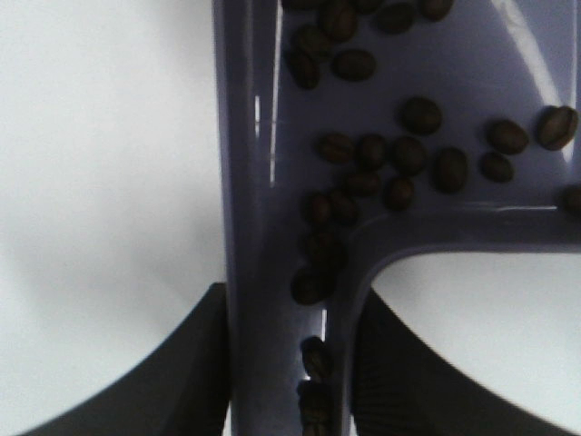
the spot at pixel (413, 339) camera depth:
8.9 centimetres
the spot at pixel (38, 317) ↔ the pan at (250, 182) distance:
7.8 centimetres
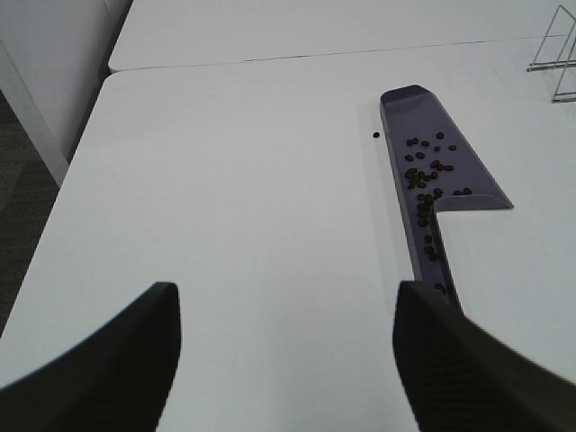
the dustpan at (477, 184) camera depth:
49.6 centimetres
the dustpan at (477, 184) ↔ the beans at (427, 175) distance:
5.4 centimetres
